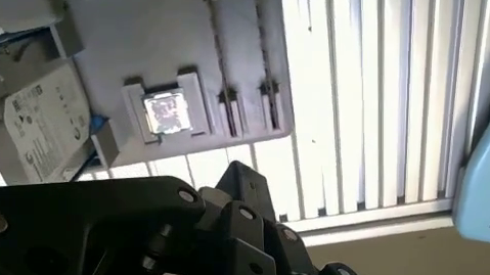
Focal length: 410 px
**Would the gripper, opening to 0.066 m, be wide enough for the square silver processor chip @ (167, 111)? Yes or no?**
yes

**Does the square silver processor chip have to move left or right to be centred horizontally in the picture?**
right

